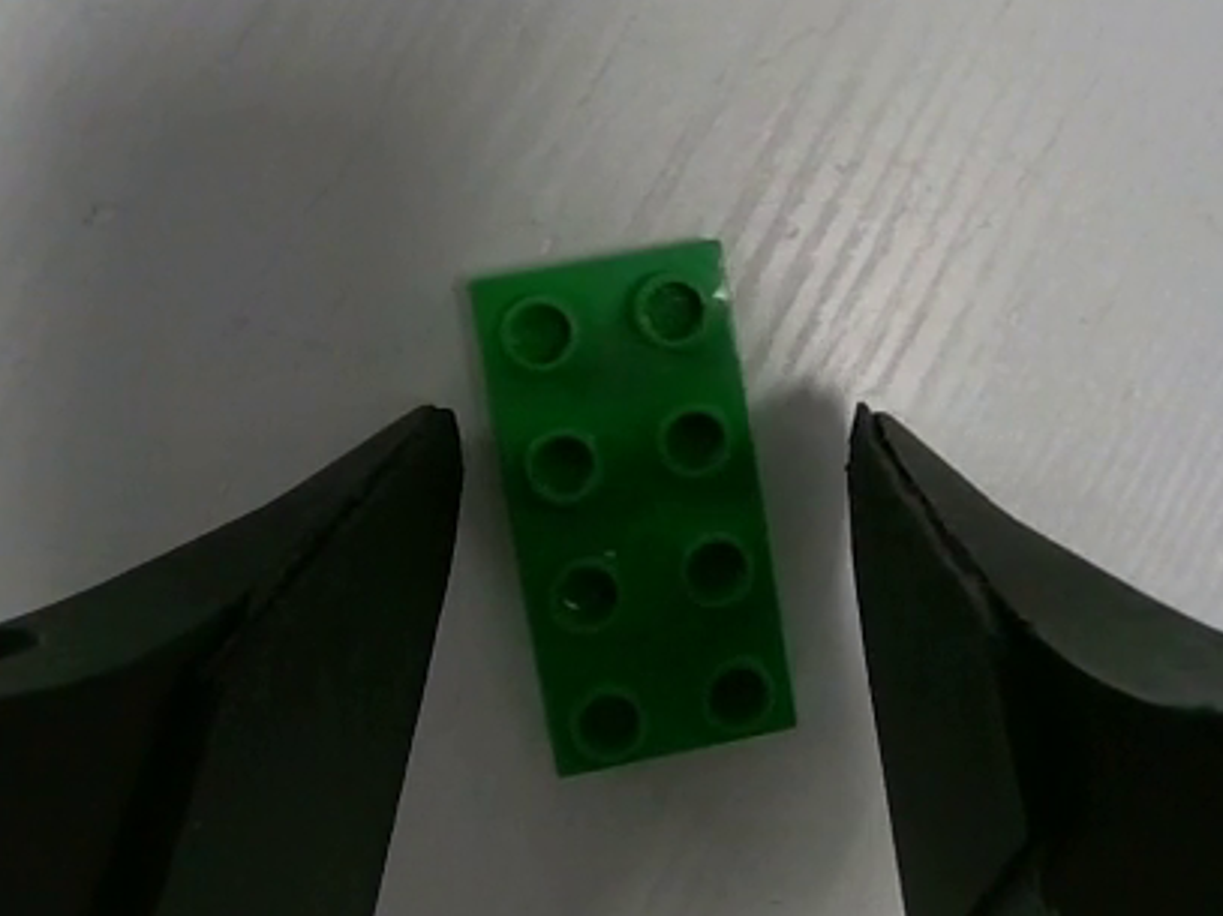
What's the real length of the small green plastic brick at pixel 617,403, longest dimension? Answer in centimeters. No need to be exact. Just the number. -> 6
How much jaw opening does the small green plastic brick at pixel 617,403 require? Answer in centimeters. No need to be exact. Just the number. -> 3
